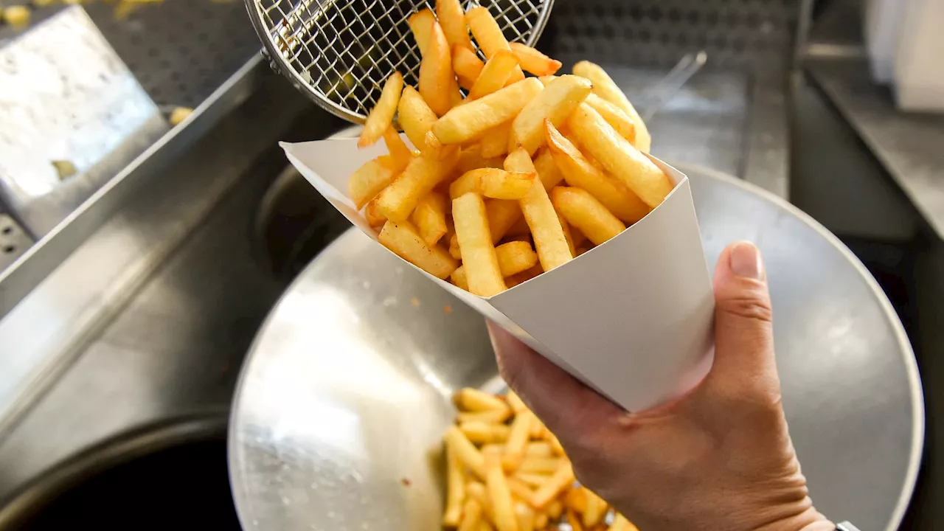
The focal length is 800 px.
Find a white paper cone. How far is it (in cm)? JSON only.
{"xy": [591, 294], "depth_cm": 31.9}
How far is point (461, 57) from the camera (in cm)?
35.6
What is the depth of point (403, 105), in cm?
34.4
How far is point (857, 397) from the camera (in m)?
0.441
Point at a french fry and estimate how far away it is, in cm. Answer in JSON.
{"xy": [541, 217], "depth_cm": 31.6}
